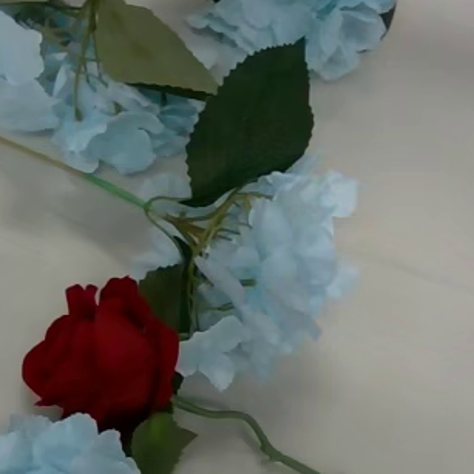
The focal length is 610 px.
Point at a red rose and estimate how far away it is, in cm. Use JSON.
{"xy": [118, 362], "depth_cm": 28.9}
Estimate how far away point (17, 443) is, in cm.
23.2
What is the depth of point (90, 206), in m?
0.39
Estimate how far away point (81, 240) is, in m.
0.38
